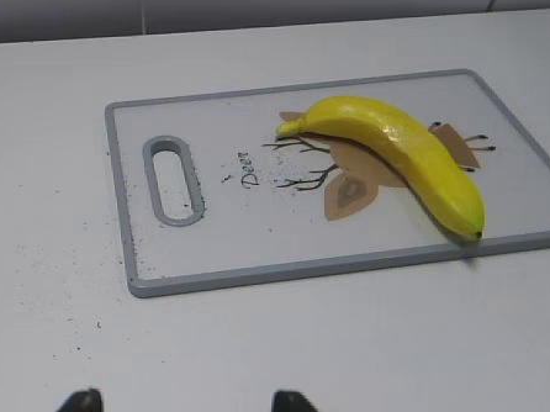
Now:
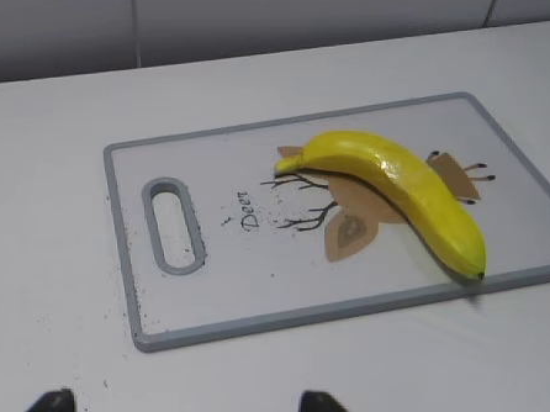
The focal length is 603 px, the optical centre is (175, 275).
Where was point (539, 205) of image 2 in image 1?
[538, 176]
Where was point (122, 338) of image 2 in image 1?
[117, 283]
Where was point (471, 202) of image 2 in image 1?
[471, 170]
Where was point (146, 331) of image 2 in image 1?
[141, 276]
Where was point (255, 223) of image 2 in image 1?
[255, 182]
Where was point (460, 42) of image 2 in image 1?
[464, 24]
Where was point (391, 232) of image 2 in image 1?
[391, 195]
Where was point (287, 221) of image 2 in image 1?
[288, 181]
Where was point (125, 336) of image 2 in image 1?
[120, 281]
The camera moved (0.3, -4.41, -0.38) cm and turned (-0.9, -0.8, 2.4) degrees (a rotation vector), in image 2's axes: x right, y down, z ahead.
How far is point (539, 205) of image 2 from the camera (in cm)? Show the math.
In image 1: (538, 176)
Lens distortion: small
Corrected for the turn = (538, 176) rotated by (0.9, 0.8, -2.4) degrees = (546, 150)
Parallax in y = 150 − 205 = -55 px
Pixels from centre = 150 − 275 = -125 px
Depth = (focal length × move down − pixels from centre × move ahead) / parallax = (603 × (-4.41) − (-125) × (-0.38)) / (-55) = (-2659.23 − 47.5) / (-55) = -2706.73 / (-55) = 49.2 cm
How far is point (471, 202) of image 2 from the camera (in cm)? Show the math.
In image 1: (471, 170)
Lens distortion: small
Corrected for the turn = (471, 170) rotated by (0.9, 0.8, -2.4) degrees = (478, 147)
Parallax in y = 147 − 202 = -55 px
Pixels from centre = 147 − 275 = -128 px
Depth = (focal length × move down − pixels from centre × move ahead) / parallax = (603 × (-4.41) − (-128) × (-0.38)) / (-55) = (-2659.23 − 48.64) / (-55) = -2707.87 / (-55) = 49.2 cm
